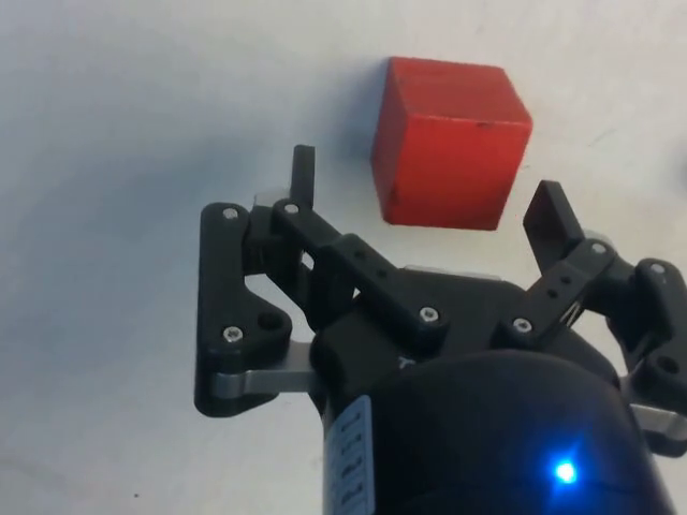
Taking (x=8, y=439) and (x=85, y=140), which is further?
(x=8, y=439)

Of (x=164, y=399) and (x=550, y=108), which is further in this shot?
(x=164, y=399)

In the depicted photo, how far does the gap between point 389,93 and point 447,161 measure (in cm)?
4.4

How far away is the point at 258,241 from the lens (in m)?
0.178

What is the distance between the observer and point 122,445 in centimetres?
43.8

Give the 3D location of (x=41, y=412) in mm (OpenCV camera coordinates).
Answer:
(-189, 89, 409)

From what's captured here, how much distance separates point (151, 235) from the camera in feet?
1.066

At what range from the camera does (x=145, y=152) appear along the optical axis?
0.968ft

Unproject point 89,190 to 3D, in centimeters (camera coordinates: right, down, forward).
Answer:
(-11.9, -3.7, 30.6)

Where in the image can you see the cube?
[451, 144]

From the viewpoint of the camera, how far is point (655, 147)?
31.1cm

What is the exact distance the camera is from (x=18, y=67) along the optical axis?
26.6 cm

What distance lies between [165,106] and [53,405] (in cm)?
22.3

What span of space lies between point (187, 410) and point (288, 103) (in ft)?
0.735

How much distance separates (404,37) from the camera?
268mm

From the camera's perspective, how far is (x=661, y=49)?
0.914ft

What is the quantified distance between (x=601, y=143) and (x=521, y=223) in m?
0.054

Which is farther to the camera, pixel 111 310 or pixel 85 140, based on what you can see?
pixel 111 310
